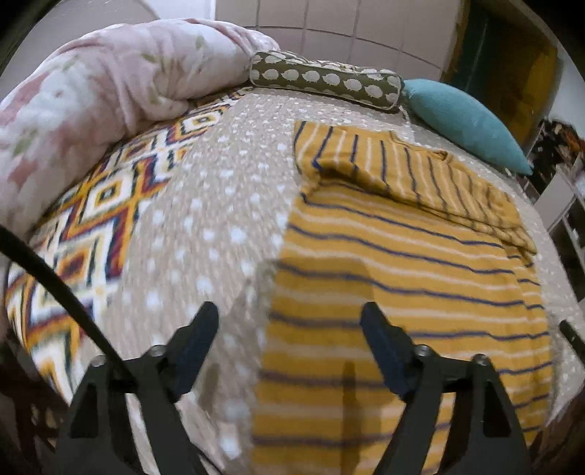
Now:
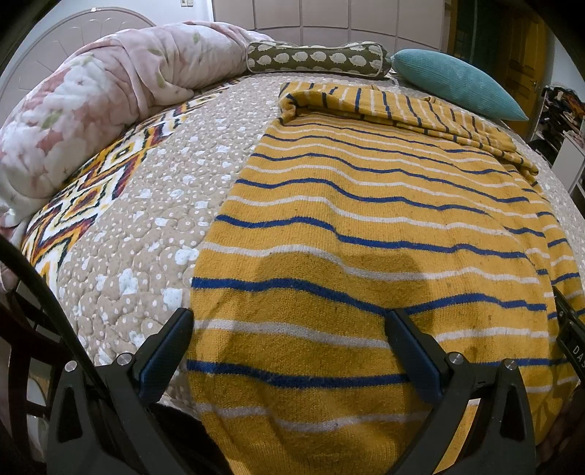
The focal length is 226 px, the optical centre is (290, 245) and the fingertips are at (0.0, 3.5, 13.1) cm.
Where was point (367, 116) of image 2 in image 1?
[394, 194]
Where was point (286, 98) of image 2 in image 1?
[311, 166]
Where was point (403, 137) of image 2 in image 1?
[428, 228]
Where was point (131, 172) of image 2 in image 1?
[122, 238]
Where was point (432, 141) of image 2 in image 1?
[452, 230]
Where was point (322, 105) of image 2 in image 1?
[349, 176]
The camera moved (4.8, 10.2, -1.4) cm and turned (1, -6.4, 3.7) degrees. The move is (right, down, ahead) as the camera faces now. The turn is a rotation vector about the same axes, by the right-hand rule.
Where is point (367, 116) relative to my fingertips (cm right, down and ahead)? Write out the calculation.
Match in image 1: (394, 194)
Lens distortion: too large to triangulate
Estimated depth: about 24.5 cm
Right of the camera: about 9.9 cm
Down from the camera: about -16.7 cm
Offset = (right, down, depth) - fingertips = (9.9, -16.7, 24.5) - (0.0, 3.5, 13.1) = (9.9, -20.2, 11.4) cm
Would the fingertips close on that exact spot? no
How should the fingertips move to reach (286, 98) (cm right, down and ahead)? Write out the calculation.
Match in image 1: (311, 166)
Lens distortion: too large to triangulate
Estimated depth: about 25.5 cm
Right of the camera: about -0.5 cm
Down from the camera: about -19.6 cm
Offset = (right, down, depth) - fingertips = (-0.5, -19.6, 25.5) - (0.0, 3.5, 13.1) = (-0.5, -23.1, 12.4) cm
Would the fingertips close on that exact spot? no
